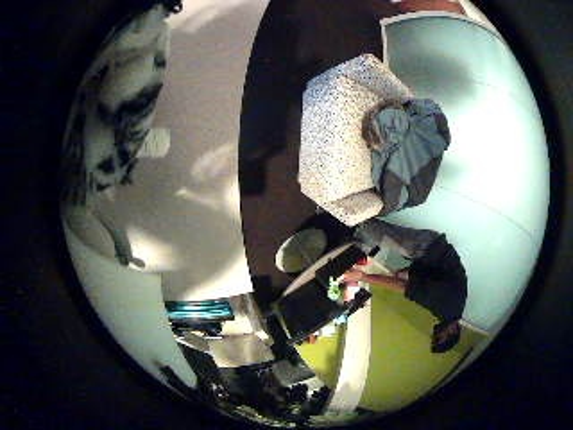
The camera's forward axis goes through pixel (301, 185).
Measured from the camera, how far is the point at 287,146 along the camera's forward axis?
0.945 meters

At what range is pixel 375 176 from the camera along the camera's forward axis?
2.625ft

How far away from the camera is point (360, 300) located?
2.830 feet

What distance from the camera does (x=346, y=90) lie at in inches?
21.03

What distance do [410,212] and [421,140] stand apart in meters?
0.959

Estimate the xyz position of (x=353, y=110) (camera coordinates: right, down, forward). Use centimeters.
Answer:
(25.0, -36.5, 59.0)

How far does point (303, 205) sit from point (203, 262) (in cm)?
106.0

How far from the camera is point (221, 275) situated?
0.167 metres

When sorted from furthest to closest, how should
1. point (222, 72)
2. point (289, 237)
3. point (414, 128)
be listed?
point (289, 237) > point (414, 128) > point (222, 72)

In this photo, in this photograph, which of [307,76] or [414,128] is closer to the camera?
[414,128]

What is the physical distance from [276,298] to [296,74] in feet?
8.268

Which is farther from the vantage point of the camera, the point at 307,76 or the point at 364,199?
the point at 307,76

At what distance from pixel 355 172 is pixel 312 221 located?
76.3 cm

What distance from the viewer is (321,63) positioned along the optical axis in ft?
2.774

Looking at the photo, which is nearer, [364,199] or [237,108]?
[237,108]

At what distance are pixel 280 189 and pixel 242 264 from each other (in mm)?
852

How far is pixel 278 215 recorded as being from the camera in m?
1.094

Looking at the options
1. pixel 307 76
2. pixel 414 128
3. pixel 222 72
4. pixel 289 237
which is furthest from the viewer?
pixel 289 237

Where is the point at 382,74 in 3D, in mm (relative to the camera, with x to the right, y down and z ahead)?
(361, -499, 439)

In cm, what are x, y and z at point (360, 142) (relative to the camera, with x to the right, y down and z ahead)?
(31.4, -22.6, 68.1)

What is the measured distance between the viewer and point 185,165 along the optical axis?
0.110m

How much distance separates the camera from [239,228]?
6.41 inches

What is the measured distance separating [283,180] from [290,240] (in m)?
0.622
